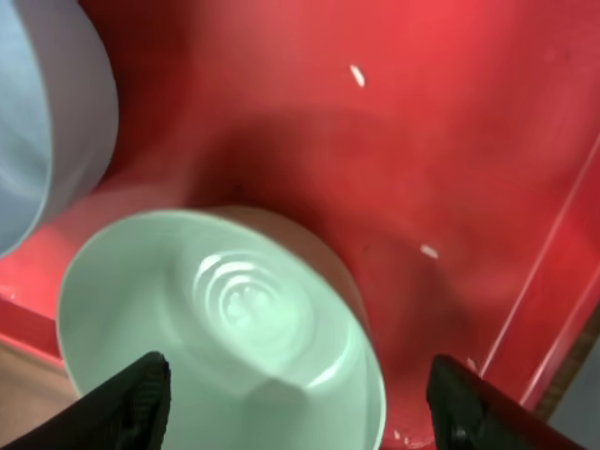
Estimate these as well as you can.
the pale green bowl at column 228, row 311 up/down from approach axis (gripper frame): 3.7 centimetres down
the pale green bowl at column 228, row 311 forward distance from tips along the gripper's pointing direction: 7.3 centimetres
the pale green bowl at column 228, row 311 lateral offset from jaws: 3.1 centimetres to the left
